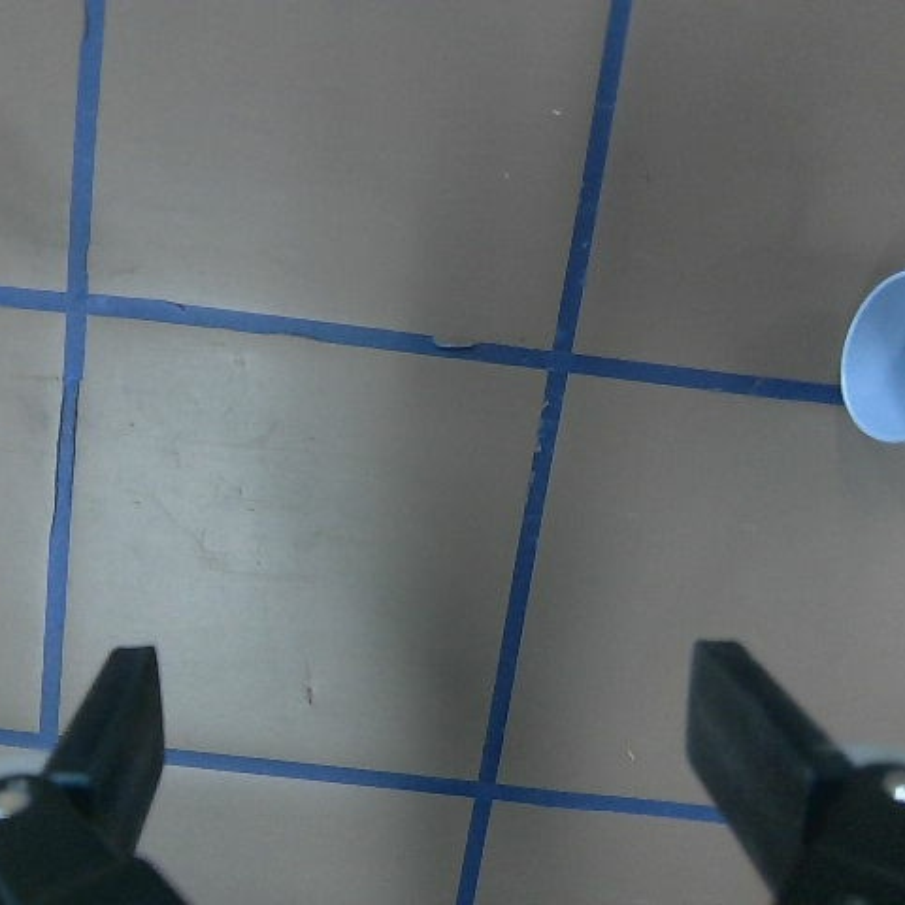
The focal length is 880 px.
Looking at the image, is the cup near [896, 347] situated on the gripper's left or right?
Right, no doubt.

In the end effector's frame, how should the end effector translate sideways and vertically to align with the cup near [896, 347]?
It's 24.4 cm right and 3.1 cm up.

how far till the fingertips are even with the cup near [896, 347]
28.9 cm or so.

